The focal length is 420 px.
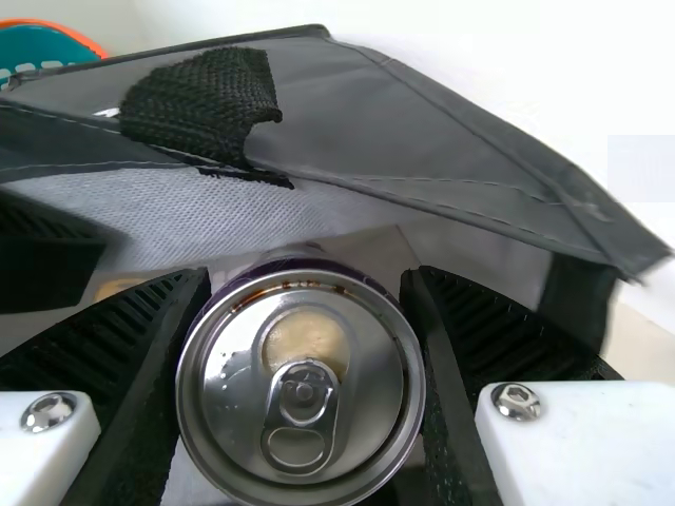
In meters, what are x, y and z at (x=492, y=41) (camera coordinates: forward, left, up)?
(0.287, -0.107, 0.147)

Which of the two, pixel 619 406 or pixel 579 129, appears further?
pixel 579 129

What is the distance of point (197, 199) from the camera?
0.125 meters

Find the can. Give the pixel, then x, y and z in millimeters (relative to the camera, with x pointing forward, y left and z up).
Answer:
(301, 380), at (88, 8, -27)

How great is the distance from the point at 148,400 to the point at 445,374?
0.178 feet

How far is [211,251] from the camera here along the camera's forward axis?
0.136m

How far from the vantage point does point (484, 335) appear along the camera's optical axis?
8.5 cm

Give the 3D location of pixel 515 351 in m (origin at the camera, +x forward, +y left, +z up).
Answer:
(0.081, -0.035, -0.019)

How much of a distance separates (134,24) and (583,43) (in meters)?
0.701

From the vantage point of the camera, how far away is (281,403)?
0.088 m

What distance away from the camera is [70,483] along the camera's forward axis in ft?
0.191

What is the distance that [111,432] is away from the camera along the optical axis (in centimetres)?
6.6

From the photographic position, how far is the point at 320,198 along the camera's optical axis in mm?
130

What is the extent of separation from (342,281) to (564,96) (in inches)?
10.28

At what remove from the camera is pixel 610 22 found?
0.756 feet

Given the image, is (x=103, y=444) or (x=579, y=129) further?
(x=579, y=129)

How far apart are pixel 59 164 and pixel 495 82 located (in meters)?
0.292

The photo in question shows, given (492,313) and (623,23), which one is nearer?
(492,313)
